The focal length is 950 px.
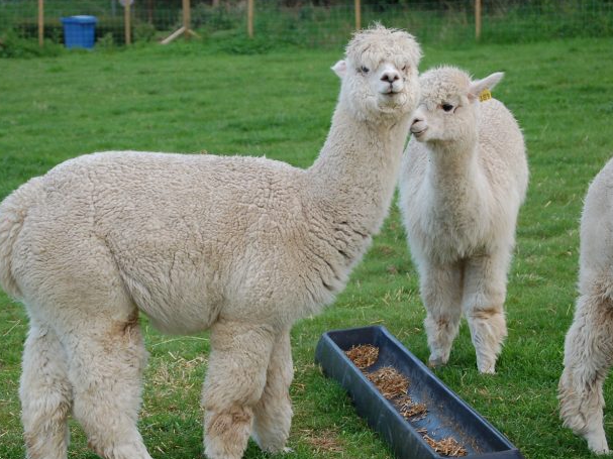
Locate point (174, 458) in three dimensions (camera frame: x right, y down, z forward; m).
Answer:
(-0.64, 1.10, 4.55)

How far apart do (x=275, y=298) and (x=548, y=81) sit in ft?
33.6

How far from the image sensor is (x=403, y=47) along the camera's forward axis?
4.24 m

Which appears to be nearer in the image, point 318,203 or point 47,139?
point 318,203

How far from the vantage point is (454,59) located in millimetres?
15488

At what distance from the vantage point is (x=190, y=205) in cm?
423

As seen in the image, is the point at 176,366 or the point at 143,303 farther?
the point at 176,366

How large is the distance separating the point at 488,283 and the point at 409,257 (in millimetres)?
2335

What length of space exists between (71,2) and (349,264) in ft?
70.6

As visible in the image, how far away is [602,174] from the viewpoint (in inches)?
186

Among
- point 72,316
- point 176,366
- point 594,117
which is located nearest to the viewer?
point 72,316

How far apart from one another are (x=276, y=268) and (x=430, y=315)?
202cm

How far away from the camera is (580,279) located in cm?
474

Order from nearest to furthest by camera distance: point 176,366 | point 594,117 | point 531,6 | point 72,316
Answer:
point 72,316
point 176,366
point 594,117
point 531,6

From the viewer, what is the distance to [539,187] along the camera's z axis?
9.44 m

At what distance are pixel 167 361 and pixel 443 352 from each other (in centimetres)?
175

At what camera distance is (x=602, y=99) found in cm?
1234

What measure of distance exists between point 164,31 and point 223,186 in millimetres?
19274

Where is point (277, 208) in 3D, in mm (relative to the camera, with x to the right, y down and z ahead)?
(-134, -97, 4329)

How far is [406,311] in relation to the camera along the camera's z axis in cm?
698

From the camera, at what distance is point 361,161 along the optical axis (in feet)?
14.2

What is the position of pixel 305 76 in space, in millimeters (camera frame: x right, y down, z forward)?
(-17, -2499, 15388)

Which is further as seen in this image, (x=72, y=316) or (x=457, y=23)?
(x=457, y=23)
